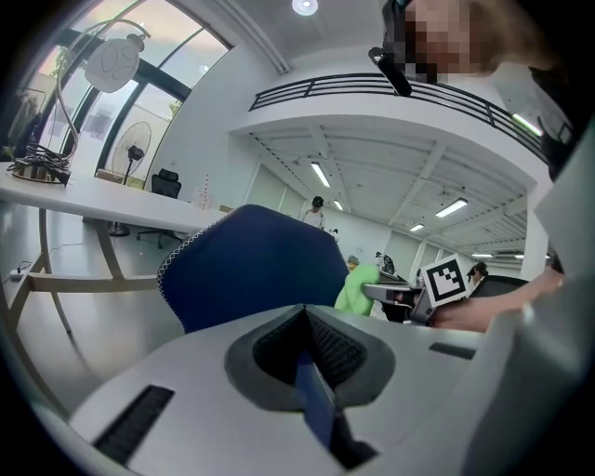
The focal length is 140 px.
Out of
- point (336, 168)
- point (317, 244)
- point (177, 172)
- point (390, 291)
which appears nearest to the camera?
point (390, 291)

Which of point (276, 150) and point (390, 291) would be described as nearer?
point (390, 291)

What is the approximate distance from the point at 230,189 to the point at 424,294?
3775mm

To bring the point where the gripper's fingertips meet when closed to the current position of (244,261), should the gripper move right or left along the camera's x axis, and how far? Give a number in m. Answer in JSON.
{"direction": "left", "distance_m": 0.119}

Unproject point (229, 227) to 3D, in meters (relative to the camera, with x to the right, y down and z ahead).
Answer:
(-0.147, -0.021, 0.276)

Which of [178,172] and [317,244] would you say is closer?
[317,244]

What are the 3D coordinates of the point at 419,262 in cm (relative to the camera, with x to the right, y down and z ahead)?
(456.0, 95.9, 433.9)

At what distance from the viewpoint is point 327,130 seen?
2.11m

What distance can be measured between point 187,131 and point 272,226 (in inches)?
129.49

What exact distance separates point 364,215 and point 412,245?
221.5cm

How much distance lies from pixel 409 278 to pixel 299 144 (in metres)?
5.73

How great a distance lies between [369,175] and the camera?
3.07 metres

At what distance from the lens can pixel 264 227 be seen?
30.9cm

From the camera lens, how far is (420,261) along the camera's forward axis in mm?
4336

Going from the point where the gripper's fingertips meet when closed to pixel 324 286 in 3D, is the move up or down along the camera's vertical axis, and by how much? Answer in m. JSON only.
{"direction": "down", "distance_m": 0.062}

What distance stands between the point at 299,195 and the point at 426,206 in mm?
4268

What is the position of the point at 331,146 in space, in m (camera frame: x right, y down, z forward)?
(0.648, -1.857, 2.533)

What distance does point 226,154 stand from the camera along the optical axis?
2743mm

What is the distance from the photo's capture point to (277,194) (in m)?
4.69

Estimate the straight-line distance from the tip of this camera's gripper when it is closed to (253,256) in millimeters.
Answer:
198

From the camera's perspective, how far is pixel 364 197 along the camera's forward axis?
4.53 metres

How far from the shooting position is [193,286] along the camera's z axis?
21.5cm

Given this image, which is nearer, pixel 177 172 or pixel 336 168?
pixel 177 172

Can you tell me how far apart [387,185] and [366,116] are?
2.37m

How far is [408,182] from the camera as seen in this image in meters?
2.58

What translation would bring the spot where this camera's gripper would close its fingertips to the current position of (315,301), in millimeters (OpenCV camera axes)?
(28, 91, 188)

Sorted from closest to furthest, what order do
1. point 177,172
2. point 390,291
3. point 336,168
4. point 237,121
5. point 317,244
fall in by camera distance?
point 390,291, point 317,244, point 177,172, point 237,121, point 336,168
